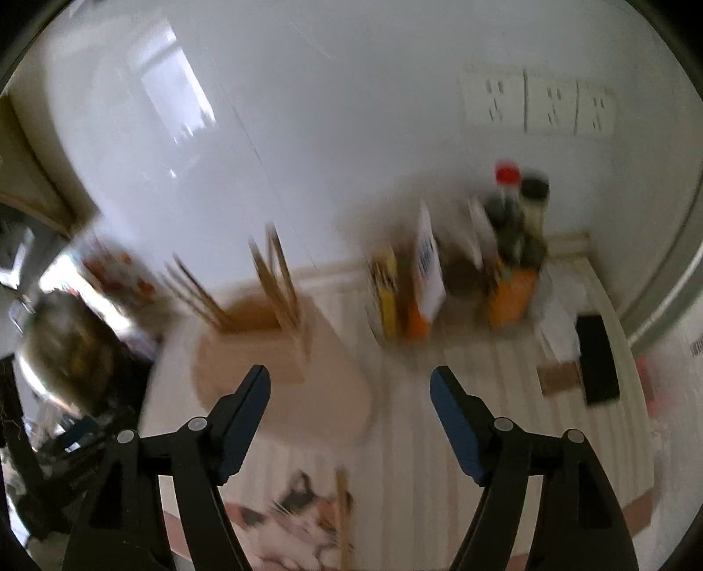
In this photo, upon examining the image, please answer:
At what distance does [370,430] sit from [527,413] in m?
0.230

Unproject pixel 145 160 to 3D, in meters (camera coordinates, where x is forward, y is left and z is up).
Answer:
(0.282, 0.316, 0.212)

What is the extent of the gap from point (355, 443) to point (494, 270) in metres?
0.298

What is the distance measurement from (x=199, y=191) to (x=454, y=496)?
566mm

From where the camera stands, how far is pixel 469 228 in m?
0.315

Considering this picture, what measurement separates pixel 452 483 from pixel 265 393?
1.035 feet

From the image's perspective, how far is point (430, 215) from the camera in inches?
14.13

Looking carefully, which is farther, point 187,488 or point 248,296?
point 248,296

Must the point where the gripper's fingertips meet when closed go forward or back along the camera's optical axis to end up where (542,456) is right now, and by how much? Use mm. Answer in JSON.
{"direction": "back", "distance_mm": 72}

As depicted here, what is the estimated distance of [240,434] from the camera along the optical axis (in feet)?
0.255

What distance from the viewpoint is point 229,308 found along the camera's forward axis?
10.49 inches

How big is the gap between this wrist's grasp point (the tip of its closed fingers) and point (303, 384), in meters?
0.089

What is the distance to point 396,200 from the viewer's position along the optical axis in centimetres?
37.2

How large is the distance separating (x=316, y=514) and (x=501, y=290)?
0.395 m

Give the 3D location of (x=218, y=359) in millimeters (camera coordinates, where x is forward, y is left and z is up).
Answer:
(232, 129, -57)

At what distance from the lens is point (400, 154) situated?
31.5 cm

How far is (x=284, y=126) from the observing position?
0.280 meters

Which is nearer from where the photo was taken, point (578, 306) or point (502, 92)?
point (502, 92)

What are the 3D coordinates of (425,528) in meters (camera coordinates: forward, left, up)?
(0.250, -0.094, -0.297)

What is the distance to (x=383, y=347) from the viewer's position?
42.9cm

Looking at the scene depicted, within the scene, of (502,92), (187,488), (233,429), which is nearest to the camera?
(187,488)

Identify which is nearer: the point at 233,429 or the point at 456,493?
the point at 233,429

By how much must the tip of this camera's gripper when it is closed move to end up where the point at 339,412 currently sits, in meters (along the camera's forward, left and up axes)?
(0.145, 0.016, -0.085)

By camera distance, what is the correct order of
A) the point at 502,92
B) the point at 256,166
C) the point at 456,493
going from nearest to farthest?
the point at 502,92, the point at 456,493, the point at 256,166

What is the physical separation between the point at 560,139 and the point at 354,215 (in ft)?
1.134

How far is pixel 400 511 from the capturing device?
27.3 cm

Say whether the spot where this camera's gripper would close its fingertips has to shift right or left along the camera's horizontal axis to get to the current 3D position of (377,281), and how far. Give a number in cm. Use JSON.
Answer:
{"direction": "right", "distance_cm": 3.0}
